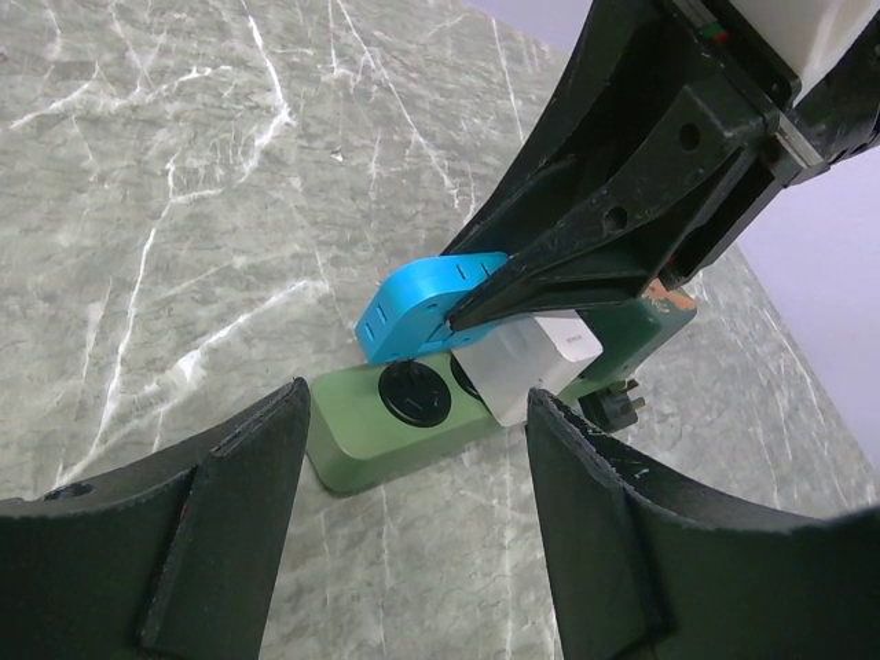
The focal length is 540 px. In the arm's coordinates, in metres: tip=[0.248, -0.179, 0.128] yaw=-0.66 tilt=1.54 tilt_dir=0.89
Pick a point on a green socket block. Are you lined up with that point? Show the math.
Green socket block: at (359, 447)
Where the gripper would land if lowered vertically: (273, 513)
Gap right in the picture: about 0.020 m
Gap up in the picture: about 0.021 m
Picture right, in the arm's axes = (cos(yaw), sin(yaw)) = (cos(-0.66), sin(-0.66)) = (0.790, -0.613)
Picture up, in the arm's axes = (-sin(yaw), cos(yaw)) = (0.613, 0.790)
Move = gap right * picture right + gap up * picture up = 0.020 * (0.790, -0.613) + 0.021 * (0.613, 0.790) = (0.029, 0.004) m
Target = tip + move = (0.248, -0.179) + (0.029, 0.004) = (0.277, -0.175) m
Distance to move = sqrt(0.029^2 + 0.004^2) = 0.029 m
Lined up (within 0.02 m)? 0.029 >= 0.02, so no
